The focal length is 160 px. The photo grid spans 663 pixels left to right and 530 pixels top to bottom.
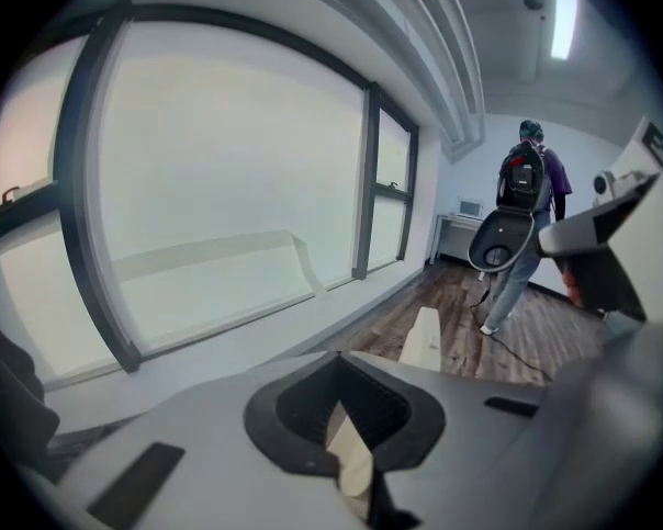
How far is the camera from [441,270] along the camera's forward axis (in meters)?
2.068

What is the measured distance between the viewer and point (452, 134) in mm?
1746

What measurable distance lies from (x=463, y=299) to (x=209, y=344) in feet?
6.729

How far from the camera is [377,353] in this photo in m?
0.809

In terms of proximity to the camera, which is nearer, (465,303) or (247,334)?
(247,334)

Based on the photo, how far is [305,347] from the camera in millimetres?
806

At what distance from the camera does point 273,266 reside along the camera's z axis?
0.947 metres

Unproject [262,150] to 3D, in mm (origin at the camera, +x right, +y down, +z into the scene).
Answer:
(-348, -578, 710)

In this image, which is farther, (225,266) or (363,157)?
(363,157)

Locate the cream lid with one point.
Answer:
(426, 341)

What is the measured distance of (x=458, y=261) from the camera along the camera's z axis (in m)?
2.365

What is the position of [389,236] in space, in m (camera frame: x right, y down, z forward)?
(0.659, -0.330, 1.817)

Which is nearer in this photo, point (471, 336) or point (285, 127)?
point (285, 127)

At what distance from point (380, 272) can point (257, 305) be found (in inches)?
48.08

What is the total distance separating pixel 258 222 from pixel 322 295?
66.9 centimetres

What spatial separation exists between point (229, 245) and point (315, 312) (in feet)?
2.063

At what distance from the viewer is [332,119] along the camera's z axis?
90.1 cm

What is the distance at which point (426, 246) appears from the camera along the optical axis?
185.6 cm
